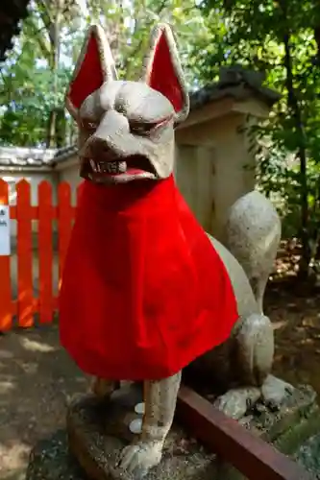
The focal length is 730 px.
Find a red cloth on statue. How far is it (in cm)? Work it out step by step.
Position in the image: (140, 284)
Edges: (131, 182), (152, 378)
Size in pixels = √((152 - 131)² + (378 - 182)²) = 197 px
Physical size ≈ 40.0 cm
Depth = focal length × physical size / size in pixels = 730 × 40.0 / 197 = 148.2 cm
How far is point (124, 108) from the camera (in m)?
1.395
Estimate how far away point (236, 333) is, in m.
1.725
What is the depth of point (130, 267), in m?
1.447
